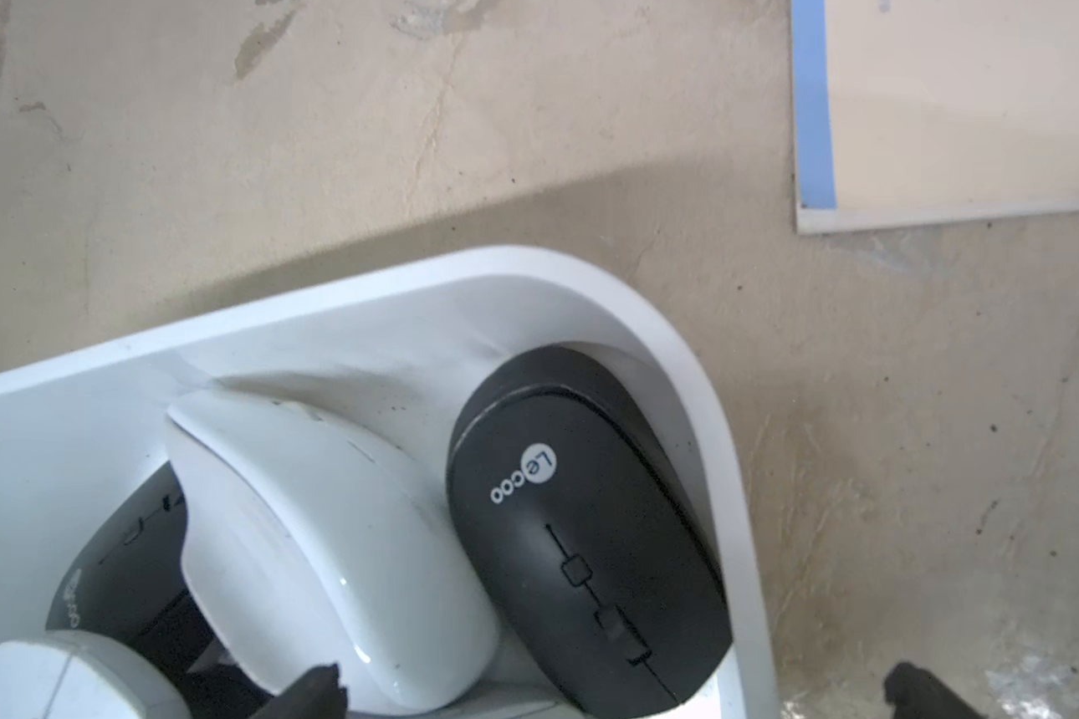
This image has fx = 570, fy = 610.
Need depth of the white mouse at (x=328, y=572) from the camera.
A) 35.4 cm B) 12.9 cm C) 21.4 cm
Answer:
B
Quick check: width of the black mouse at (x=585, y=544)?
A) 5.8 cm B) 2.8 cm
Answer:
A
